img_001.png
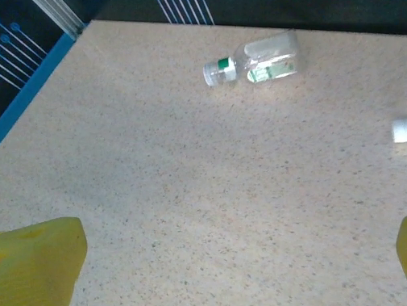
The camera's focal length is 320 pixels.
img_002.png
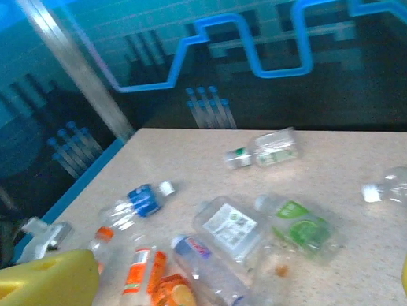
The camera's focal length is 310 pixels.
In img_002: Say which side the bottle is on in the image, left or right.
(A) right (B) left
(A) right
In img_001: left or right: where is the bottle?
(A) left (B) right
(B) right
